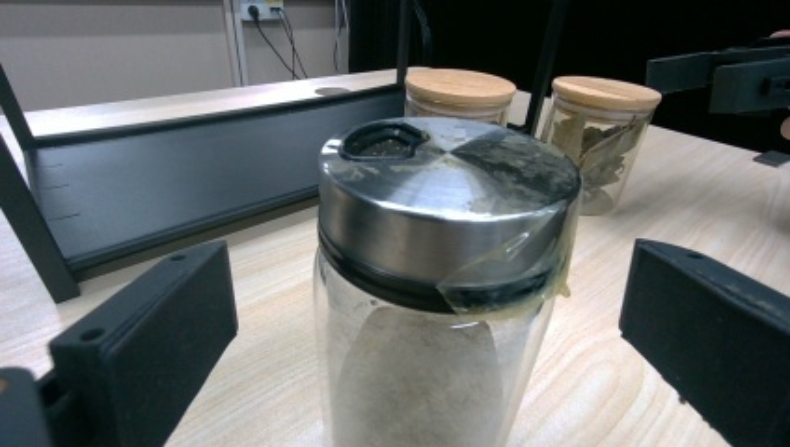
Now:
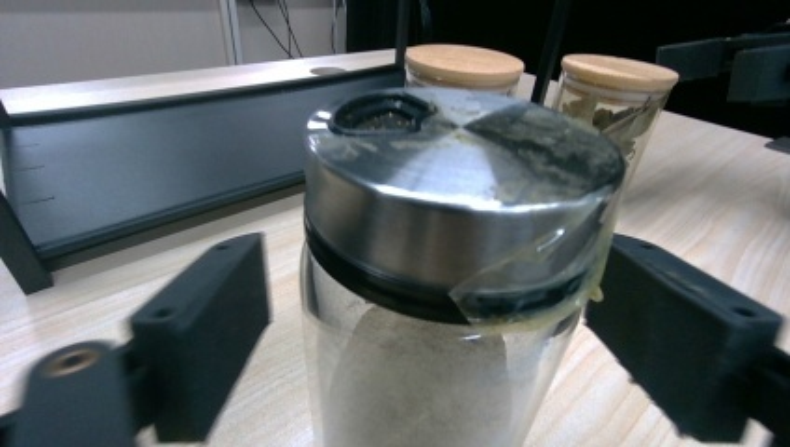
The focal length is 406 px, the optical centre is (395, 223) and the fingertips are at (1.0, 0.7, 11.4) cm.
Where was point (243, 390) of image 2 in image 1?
[255, 390]
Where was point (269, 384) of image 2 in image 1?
[281, 384]
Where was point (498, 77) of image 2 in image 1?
[491, 99]
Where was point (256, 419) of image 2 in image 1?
[269, 415]
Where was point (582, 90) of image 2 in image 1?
[571, 110]
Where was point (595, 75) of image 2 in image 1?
[583, 96]
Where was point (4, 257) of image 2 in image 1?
[38, 268]
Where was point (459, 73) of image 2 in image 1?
[454, 96]
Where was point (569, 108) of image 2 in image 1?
[560, 127]
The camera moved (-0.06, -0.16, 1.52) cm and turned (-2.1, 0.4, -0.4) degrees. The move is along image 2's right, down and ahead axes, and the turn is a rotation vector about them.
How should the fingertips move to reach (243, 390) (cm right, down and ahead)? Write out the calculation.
In image 1: (255, 390)
Lens distortion: small
Corrected for the turn = (255, 390) rotated by (2.1, -0.4, 0.4) degrees = (253, 372)
Parallax in y = 372 - 390 = -18 px
Pixels from centre = 372 - 223 = 149 px
Depth = (focal length * move down - pixels from centre * move ahead) / parallax = (406 * (-0.16) - 149 * 1.52) / (-18) = (-64.96 - 226.48) / (-18) = -291.44 / (-18) = 16.2 cm
Right of the camera = (x - centre x) * depth / focal length = (243 - 395) * 16.2 / 406 = -6.1 cm
Down from the camera = (y - centre y) * depth / focal length = (390 - 223) * 16.2 / 406 = 6.7 cm
From the fingertips = (right, down, depth) - fingertips = (-6.1, 6.7, 16.2) - (1.0, 0.7, 11.4) = (-7.1, 6.0, 4.8) cm
Between the fingers? no
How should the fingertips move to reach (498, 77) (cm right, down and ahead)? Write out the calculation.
In image 1: (491, 99)
Lens distortion: small
Corrected for the turn = (491, 99) rotated by (2.1, -0.4, 0.4) degrees = (490, 83)
Parallax in x = 490 - 498 = -8 px, too small to triangulate
Depth ~ 21.8 cm
Right of the camera = (x - centre x) * depth / focal length = (498 - 395) * 21.8 / 406 = 5.5 cm
Down from the camera = (y - centre y) * depth / focal length = (77 - 223) * 21.8 / 406 = -7.8 cm
From the fingertips = (right, down, depth) - fingertips = (5.5, -7.8, 21.8) - (1.0, 0.7, 11.4) = (4.5, -8.5, 10.4) cm
Between the fingers? no
